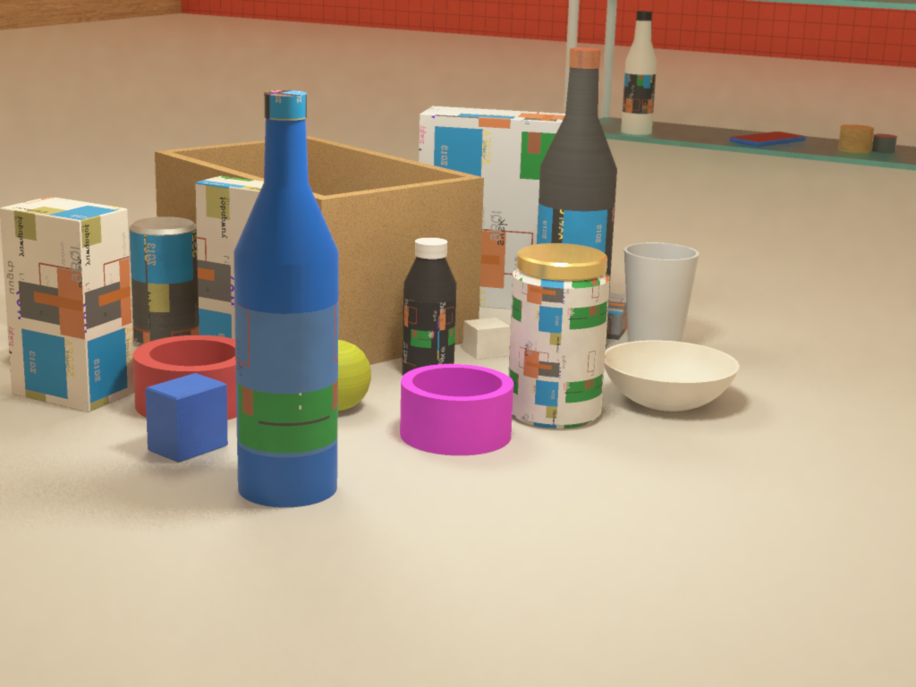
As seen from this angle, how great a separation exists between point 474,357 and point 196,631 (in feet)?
1.94

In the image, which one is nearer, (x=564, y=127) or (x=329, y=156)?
(x=564, y=127)

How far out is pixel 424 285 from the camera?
4.319 ft

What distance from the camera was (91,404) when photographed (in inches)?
48.82

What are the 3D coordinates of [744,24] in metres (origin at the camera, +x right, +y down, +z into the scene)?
(0.882, -0.981, 4.389)

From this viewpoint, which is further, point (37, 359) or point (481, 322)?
point (481, 322)

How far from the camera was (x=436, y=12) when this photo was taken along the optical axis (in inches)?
190.15

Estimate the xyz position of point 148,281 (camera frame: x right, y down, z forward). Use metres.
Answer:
(-0.301, -0.061, 1.390)

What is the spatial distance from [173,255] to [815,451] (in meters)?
0.63

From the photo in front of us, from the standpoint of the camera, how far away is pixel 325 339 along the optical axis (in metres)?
1.04

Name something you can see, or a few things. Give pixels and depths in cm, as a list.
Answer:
- jar (558,335): 120.4 cm

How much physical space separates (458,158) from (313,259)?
1.866 feet

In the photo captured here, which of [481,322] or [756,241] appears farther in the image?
[756,241]

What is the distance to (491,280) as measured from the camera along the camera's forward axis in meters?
1.59

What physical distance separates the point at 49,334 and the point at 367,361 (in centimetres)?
27.6

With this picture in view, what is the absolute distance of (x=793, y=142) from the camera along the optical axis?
2.73 meters

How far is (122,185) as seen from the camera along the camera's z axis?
2.19 meters

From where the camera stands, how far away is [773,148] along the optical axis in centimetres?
264.7
